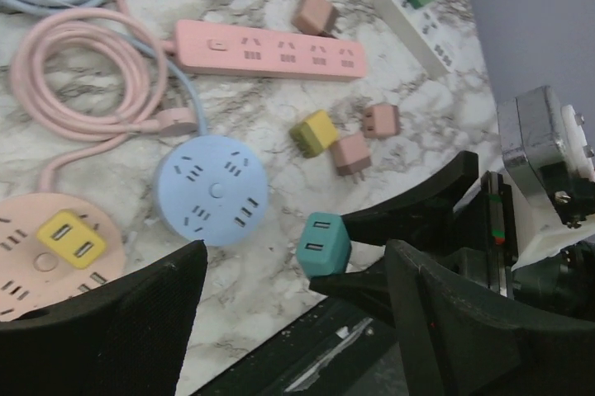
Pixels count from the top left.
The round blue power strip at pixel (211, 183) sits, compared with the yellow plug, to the right in the photo.
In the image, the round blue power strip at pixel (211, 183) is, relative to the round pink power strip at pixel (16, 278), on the right.
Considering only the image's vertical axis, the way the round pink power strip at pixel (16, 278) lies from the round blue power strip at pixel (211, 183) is down.
